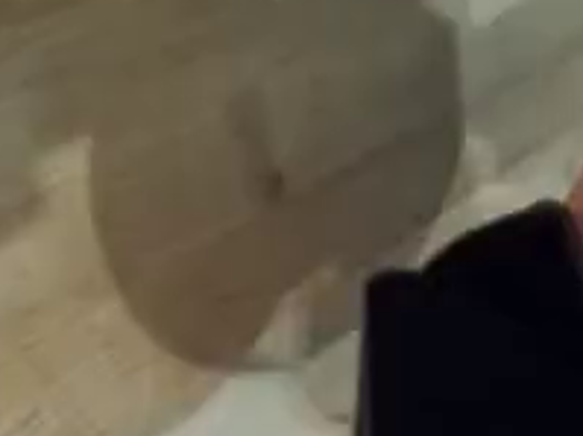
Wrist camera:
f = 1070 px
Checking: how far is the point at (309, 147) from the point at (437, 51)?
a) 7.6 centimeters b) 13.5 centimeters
a
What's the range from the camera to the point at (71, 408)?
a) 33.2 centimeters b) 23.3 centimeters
a
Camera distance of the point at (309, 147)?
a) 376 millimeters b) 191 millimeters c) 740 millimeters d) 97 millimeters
a
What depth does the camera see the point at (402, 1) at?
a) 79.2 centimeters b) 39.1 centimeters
b
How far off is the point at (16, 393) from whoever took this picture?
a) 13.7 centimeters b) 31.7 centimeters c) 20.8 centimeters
b
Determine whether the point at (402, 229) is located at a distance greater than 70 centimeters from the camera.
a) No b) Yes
a
